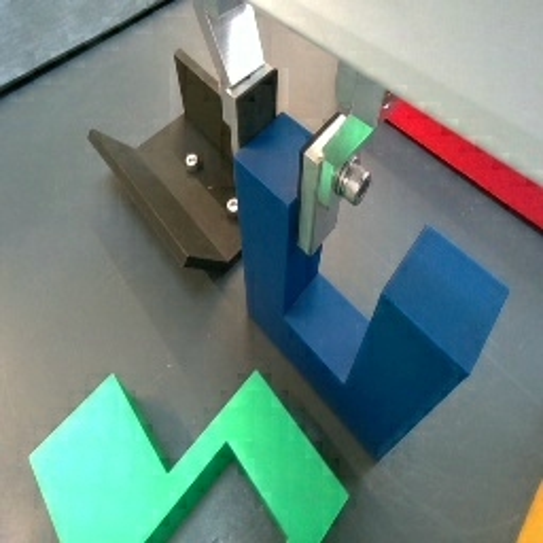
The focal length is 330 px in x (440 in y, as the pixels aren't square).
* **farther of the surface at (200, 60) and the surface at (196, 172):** The surface at (200, 60).
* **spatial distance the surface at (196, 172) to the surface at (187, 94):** 52mm.
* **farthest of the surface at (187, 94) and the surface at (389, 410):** The surface at (187, 94).
